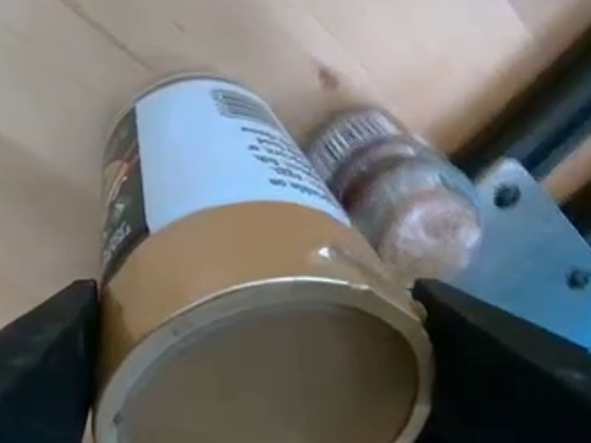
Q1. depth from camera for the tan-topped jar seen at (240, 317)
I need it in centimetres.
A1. 8.7 centimetres

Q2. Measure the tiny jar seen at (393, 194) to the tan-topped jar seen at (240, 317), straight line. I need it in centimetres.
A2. 8.1 centimetres

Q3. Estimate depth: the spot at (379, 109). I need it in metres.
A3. 0.197 metres

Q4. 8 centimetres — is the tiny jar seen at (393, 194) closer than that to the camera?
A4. no

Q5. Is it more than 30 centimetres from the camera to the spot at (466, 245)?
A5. no

